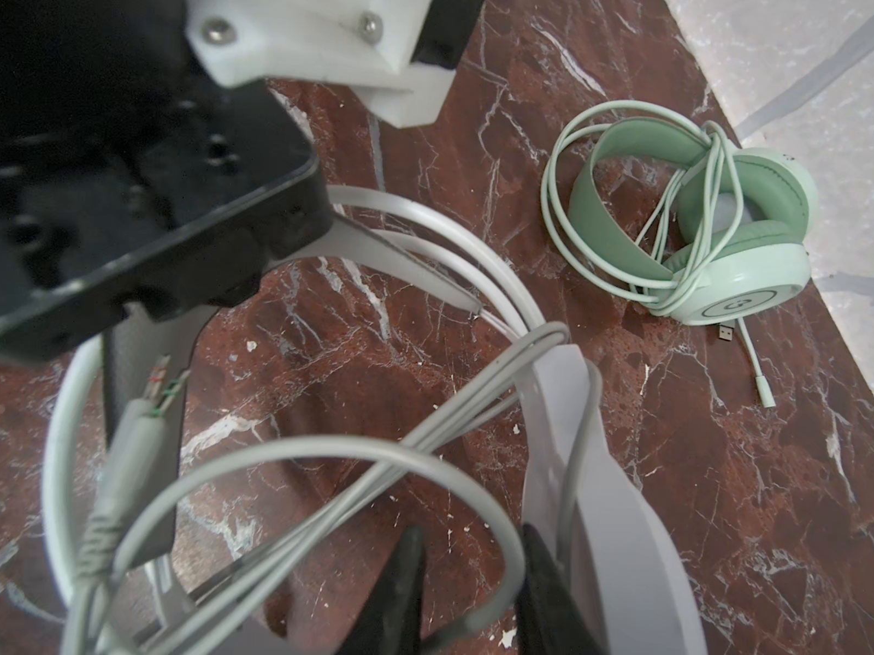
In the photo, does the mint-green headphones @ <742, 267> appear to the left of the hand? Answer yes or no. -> no
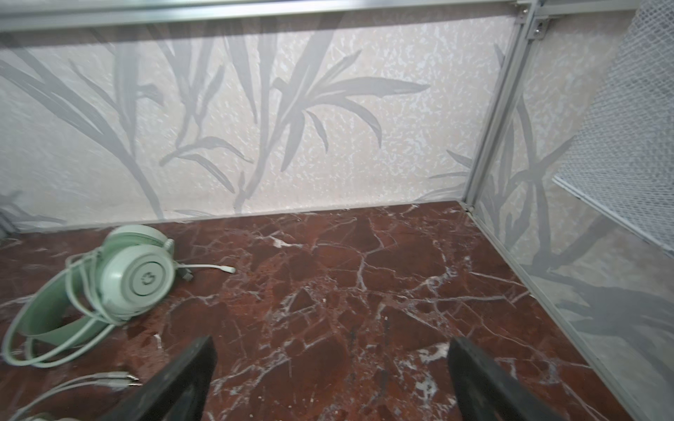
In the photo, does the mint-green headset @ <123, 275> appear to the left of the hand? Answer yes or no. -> yes
